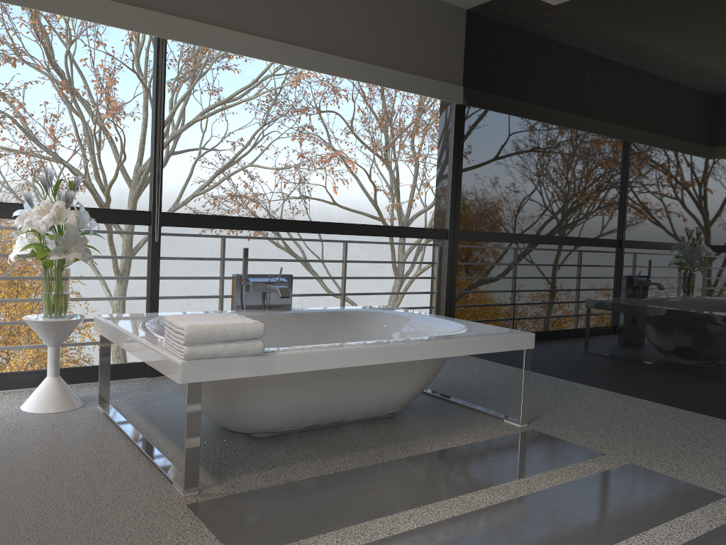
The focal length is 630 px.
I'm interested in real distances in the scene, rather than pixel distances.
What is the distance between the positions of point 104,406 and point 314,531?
5.70 ft

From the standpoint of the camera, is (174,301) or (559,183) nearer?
(559,183)

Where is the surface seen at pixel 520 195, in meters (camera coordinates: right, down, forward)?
(1.25, -0.56, 4.98)

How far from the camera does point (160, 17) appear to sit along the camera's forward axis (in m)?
3.97

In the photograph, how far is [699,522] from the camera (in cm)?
229

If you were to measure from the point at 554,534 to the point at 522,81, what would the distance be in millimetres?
3754

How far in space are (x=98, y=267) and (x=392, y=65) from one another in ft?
9.72

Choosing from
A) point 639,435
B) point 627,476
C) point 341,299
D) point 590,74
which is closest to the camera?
point 627,476

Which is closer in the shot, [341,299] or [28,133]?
[341,299]

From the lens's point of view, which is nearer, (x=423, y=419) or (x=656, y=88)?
(x=423, y=419)

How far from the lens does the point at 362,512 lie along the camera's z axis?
224 centimetres

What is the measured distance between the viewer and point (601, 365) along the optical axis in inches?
172

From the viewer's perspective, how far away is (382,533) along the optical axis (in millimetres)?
2090

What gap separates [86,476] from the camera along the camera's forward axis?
2.45m

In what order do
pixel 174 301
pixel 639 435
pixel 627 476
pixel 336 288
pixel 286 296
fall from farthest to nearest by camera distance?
pixel 336 288 > pixel 174 301 > pixel 286 296 > pixel 639 435 > pixel 627 476

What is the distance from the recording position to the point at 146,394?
3.70 metres

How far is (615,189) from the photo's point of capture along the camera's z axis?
4309 millimetres

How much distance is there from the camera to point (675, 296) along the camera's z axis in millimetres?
3960

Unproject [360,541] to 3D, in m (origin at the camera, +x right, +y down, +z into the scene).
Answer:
(-0.01, 0.89, 2.03)

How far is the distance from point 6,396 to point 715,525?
350 cm

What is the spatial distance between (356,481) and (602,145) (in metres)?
3.04

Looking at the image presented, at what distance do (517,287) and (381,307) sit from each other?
131 cm

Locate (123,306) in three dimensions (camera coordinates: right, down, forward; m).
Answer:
(-6.20, 1.05, 16.23)
